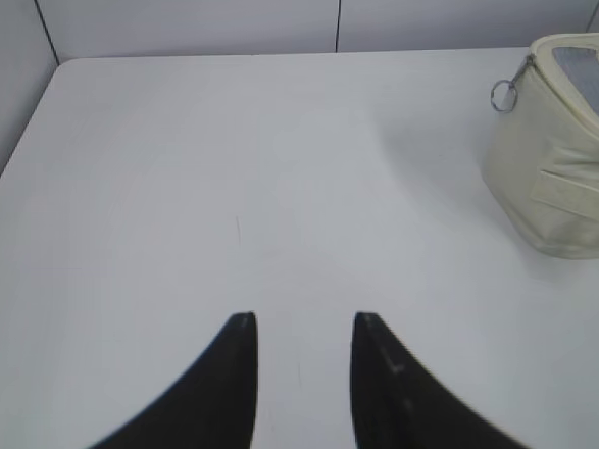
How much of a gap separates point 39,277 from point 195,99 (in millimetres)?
274

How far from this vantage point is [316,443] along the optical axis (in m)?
0.334

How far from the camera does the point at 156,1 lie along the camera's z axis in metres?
0.613

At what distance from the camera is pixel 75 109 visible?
0.564 metres

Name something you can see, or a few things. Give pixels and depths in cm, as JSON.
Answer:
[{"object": "bag", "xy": [562, 157], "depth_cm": 39.1}]

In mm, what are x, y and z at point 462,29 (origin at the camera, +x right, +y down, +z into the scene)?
(225, -270, 696)

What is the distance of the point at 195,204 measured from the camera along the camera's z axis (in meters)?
0.473

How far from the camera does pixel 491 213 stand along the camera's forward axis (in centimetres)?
48.2

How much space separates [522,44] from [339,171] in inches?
16.07

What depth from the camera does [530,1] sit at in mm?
683

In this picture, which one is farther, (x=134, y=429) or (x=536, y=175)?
(x=536, y=175)

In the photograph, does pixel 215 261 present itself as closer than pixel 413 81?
Yes

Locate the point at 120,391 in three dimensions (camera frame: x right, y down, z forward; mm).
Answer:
(-124, 115, 351)

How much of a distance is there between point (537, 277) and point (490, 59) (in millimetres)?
359

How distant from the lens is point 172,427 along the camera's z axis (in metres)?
0.073

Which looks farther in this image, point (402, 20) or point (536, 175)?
point (402, 20)

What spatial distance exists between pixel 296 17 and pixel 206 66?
134mm

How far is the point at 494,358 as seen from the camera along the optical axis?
0.381 m
